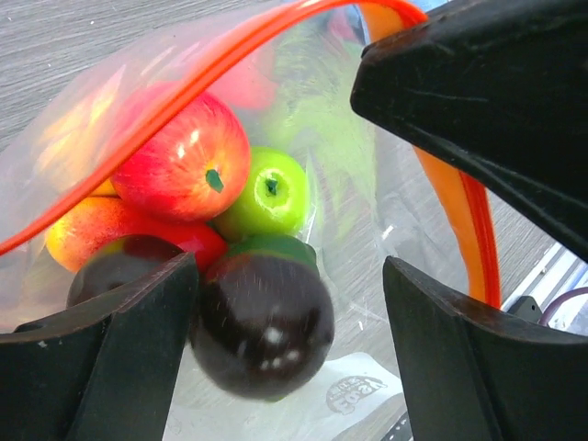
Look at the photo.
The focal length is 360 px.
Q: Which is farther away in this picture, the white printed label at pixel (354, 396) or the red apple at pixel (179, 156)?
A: white printed label
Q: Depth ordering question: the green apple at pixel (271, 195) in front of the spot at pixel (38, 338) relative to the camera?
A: No
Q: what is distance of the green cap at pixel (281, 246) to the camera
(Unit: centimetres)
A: 18.1
